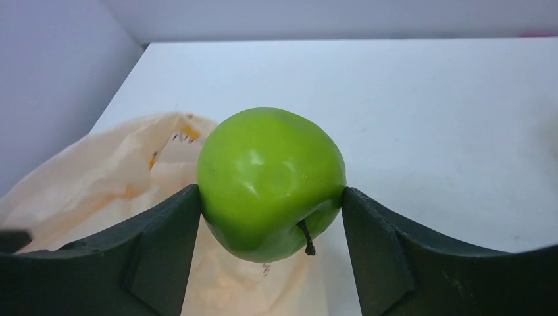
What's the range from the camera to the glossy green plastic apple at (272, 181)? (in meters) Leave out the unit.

0.121

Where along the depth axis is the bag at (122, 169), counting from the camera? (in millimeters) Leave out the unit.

246

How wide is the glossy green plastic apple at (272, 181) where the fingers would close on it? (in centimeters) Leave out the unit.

7.0

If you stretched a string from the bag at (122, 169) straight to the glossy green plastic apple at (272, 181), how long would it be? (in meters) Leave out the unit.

0.182

